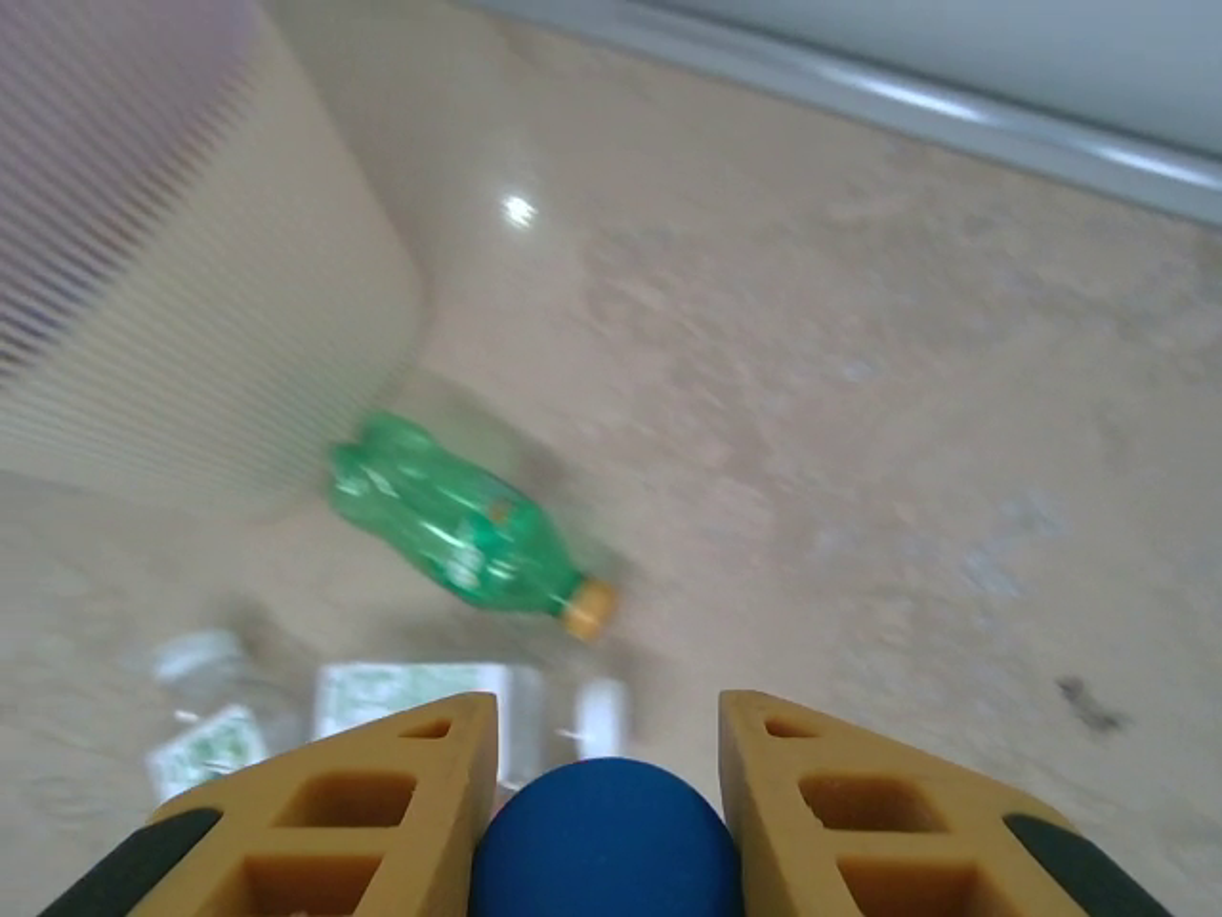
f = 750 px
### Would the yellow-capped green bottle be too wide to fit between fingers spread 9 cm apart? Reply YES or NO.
NO.

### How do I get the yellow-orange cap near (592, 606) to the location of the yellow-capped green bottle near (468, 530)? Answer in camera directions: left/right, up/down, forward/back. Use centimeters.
6.0 to the left, 3.8 up, 0.5 back

